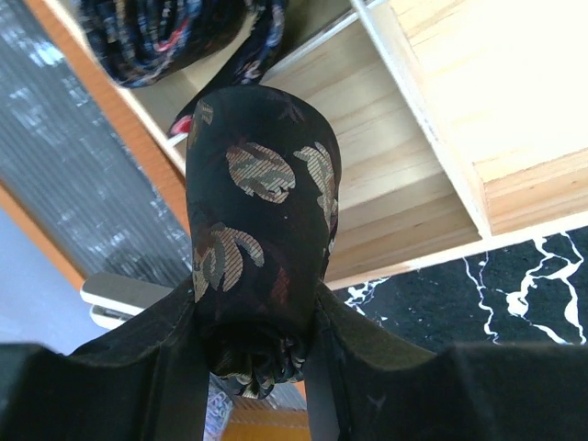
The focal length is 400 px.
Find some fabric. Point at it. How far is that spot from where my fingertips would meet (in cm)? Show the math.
Where the fingertips would meet: at (256, 271), depth ≈ 14.9 cm
Fabric: at (263, 153), depth ≈ 11.4 cm
Ahead = object depth - fingertip depth = 11.4 - 14.9 = -3.5 cm
Right of the fingertips ≈ 0.2 cm
Down from the fingertips ≈ -3.8 cm
Straight-line distance = √(ahead² + right² + down²) = √((-3.5)² + 0.2² + (-3.8)²) = 5.2 cm
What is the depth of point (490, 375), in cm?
3.2
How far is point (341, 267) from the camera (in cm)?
22.3
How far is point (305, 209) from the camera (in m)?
0.114
